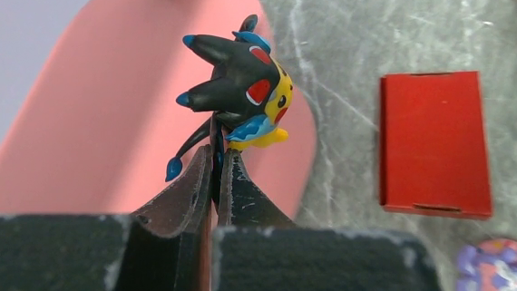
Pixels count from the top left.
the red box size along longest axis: 12.8 cm
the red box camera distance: 29.9 cm
